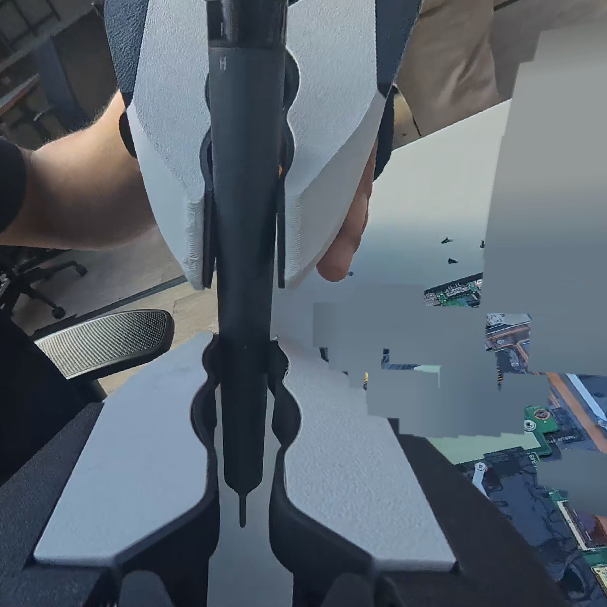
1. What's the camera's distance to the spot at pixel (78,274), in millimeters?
2510
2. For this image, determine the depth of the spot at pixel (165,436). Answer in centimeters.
7.9
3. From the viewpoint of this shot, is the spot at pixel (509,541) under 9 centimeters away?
yes
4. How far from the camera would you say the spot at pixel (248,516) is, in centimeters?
23.9
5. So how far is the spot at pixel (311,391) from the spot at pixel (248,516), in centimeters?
18.5
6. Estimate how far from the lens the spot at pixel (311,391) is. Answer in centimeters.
9.9
